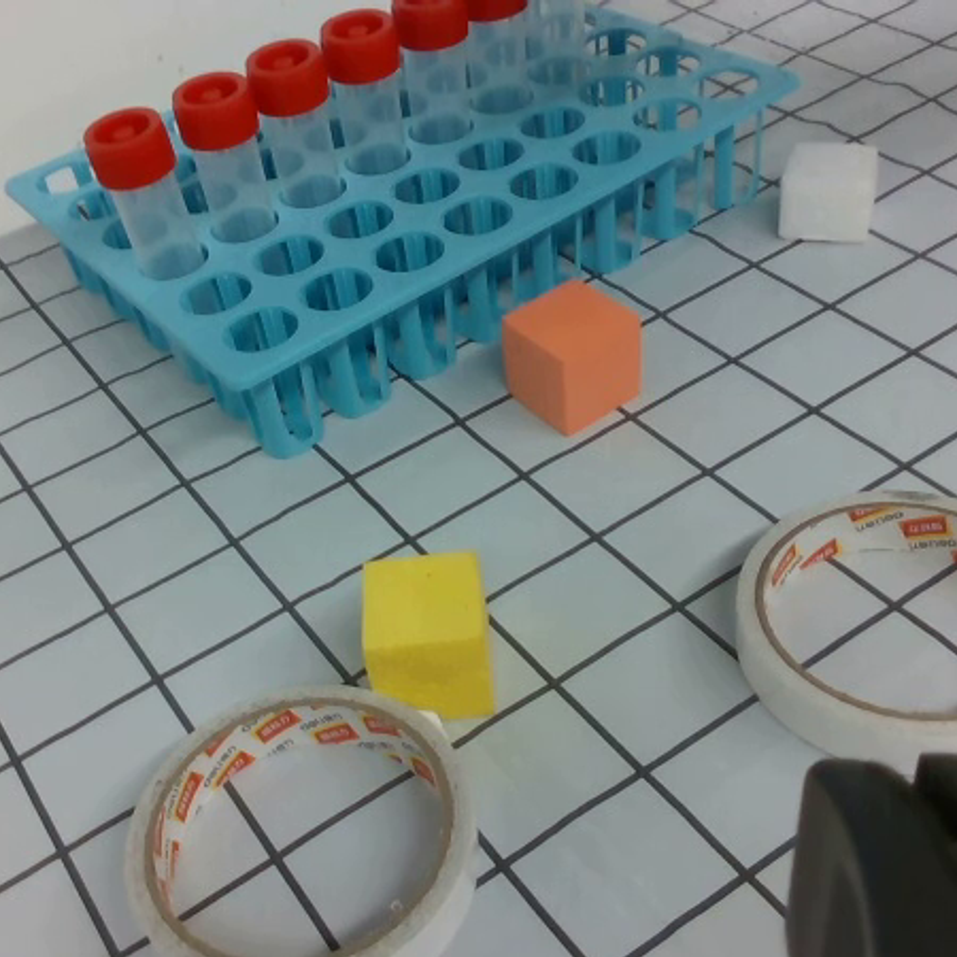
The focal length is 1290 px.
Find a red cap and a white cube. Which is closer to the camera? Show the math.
Red cap: at (213, 105), depth ≈ 46.0 cm
White cube: at (828, 175), depth ≈ 51.7 cm
Compare the depths: 46.0 < 51.7
Closer to the camera: red cap
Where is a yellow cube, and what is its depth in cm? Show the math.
Location: (426, 622)
Endpoints: (418, 558), (432, 708)
Apparent span = √((432 - 418)² + (708 - 558)²) = 151 px
Real span ≈ 4.3 cm
Distance from the camera = focal length × real span / apparent span = 1290 × 4.3 / 151 = 36.7 cm
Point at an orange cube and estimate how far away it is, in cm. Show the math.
Location: (573, 341)
Endpoints: (510, 390), (639, 320)
Apparent span = √((639 - 510)² + (390 - 320)²) = 147 px
Real span ≈ 5.4 cm
Distance from the camera = focal length × real span / apparent span = 1290 × 5.4 / 147 = 47.4 cm
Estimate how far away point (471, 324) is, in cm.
51.4
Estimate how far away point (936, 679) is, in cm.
36.5
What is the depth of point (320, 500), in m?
0.456
